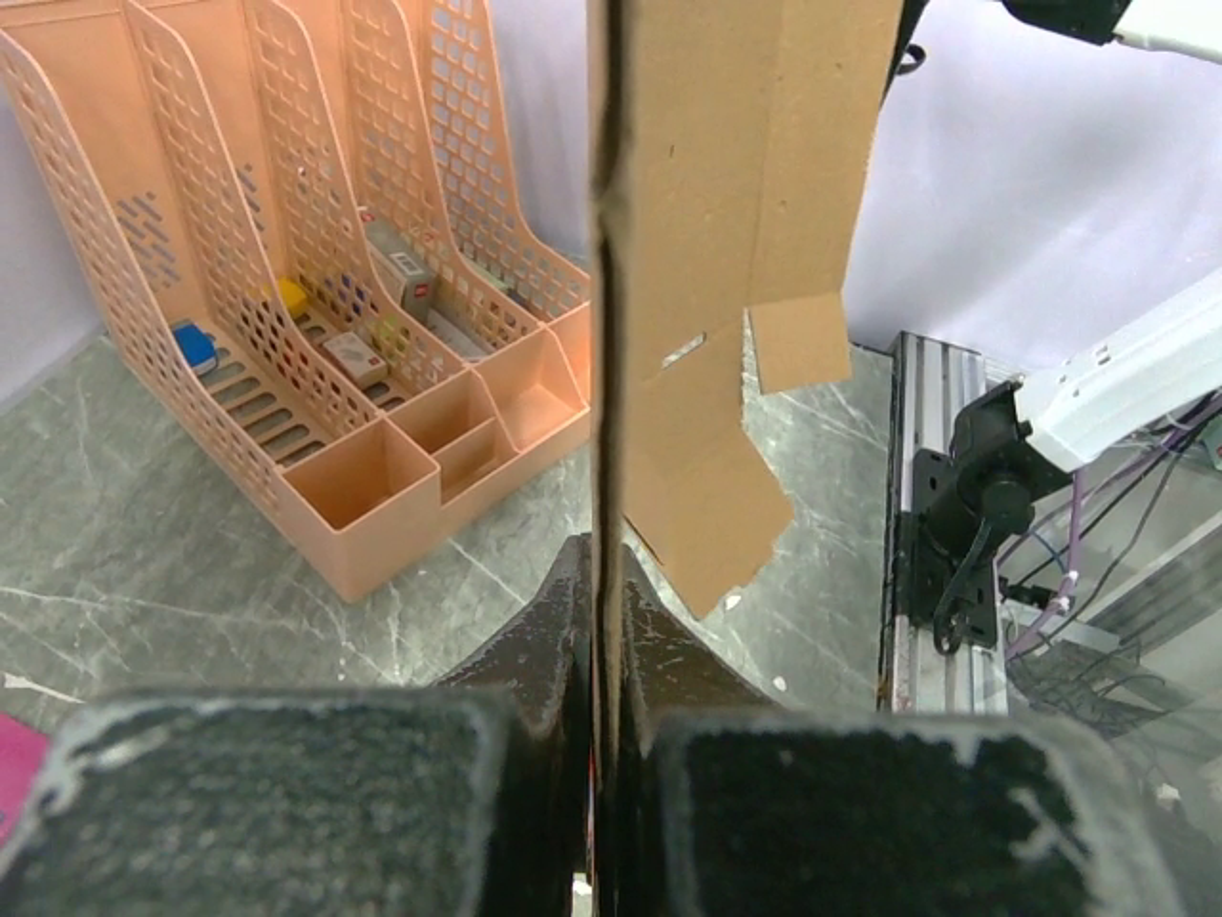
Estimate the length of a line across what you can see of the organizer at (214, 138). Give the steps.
True span ~ 35.5 cm
Opposite edges: (108, 329), (512, 176)
Span in the image = sqrt((512 - 108)**2 + (329 - 176)**2) = 432 px
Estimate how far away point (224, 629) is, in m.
0.50
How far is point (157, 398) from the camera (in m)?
0.61
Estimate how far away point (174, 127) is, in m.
0.52
